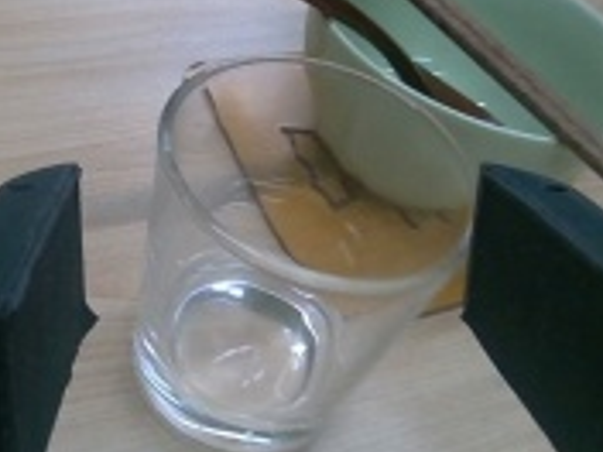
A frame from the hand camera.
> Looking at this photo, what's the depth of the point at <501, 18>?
313 millimetres
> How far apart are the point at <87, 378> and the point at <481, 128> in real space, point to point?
133 millimetres
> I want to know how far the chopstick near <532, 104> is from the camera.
230 millimetres
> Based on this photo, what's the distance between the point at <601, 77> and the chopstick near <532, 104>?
73 millimetres
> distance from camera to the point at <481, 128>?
222 millimetres
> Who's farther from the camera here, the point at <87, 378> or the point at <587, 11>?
the point at <587, 11>
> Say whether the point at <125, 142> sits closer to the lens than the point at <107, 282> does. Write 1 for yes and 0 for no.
0
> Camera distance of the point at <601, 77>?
288 millimetres
